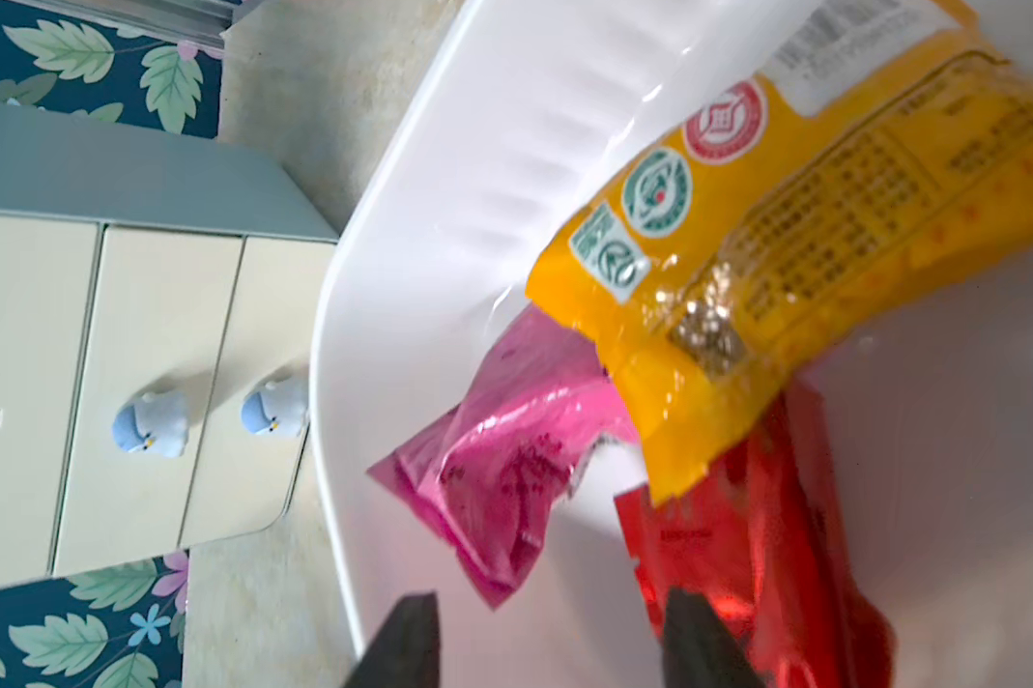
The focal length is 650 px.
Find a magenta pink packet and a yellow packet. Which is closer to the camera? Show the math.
Magenta pink packet: at (485, 471), depth ≈ 16.7 cm
Yellow packet: at (891, 160), depth ≈ 10.1 cm
Depths: 10.1 < 16.7
Closer to the camera: yellow packet
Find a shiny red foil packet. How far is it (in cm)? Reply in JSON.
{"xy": [788, 575], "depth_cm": 11.0}
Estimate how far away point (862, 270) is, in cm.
10.1
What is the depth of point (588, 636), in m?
0.197
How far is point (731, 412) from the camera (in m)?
0.114
